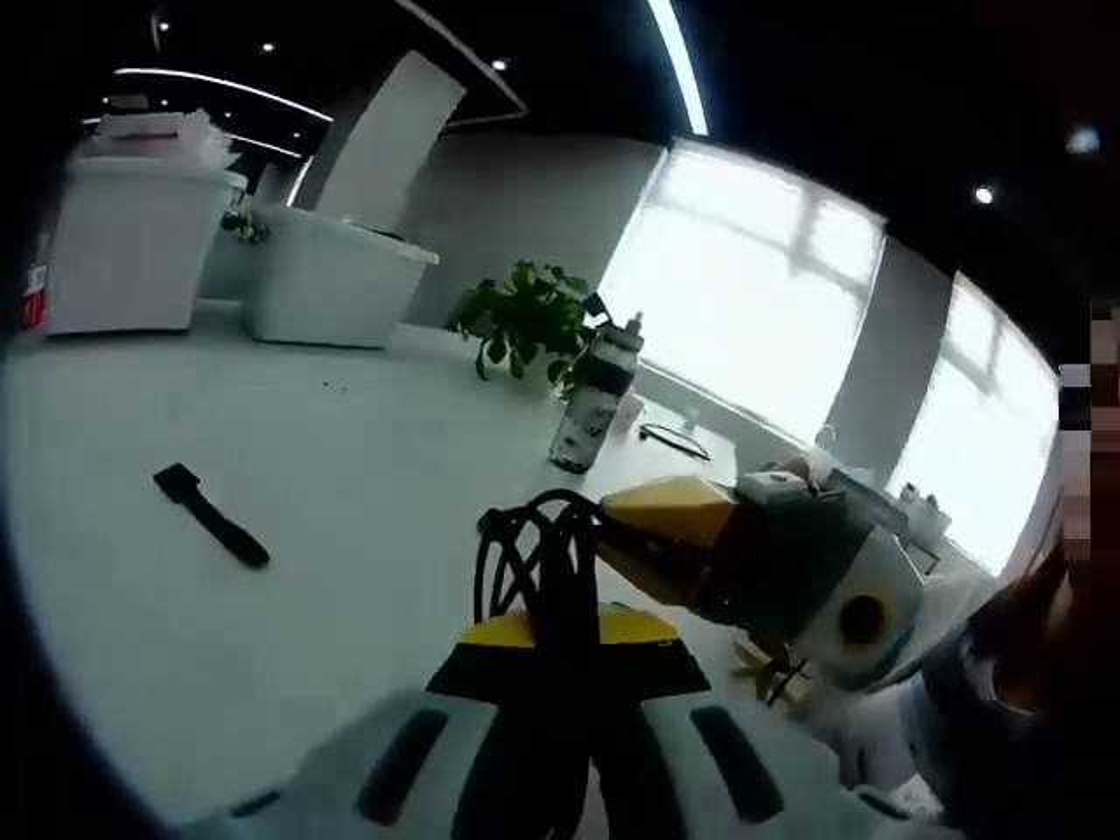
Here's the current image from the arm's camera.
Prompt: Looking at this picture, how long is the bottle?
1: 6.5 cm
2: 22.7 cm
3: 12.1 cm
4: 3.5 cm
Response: 2

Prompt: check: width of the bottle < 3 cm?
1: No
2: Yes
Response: 1

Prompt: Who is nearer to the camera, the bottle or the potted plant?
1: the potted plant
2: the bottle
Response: 2

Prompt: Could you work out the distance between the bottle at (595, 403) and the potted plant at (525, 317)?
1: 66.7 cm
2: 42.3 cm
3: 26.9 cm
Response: 2

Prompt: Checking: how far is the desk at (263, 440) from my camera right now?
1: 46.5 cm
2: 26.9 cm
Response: 2

